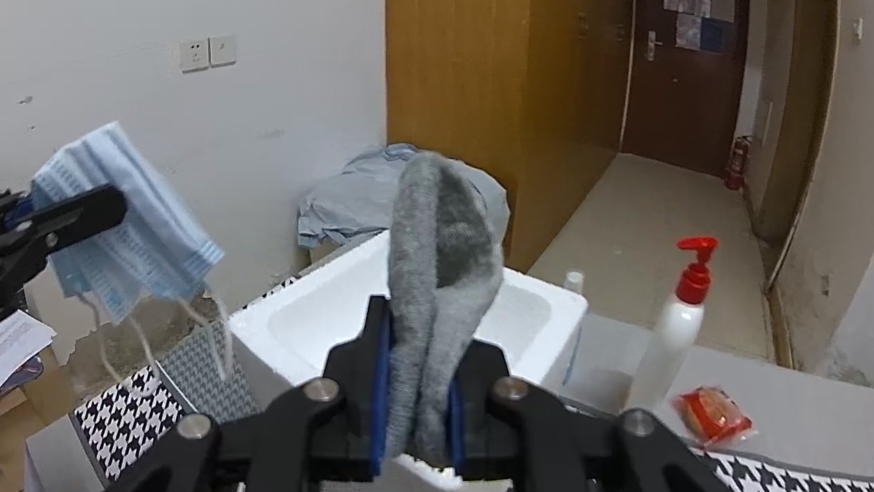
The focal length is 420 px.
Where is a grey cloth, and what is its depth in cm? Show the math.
Position in the image: (446, 254)
Endpoints: (391, 308), (486, 310)
Size in pixels = sqrt((486 - 391)^2 + (310 - 308)^2) = 95 px
Real size ≈ 2.3 cm
Distance = focal length * real size / size in pixels = 420 * 2.3 / 95 = 10.2 cm
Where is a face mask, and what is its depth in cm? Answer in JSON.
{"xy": [159, 251], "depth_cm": 16.5}
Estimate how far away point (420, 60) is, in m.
1.51
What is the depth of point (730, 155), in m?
2.81
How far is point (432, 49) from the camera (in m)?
1.47
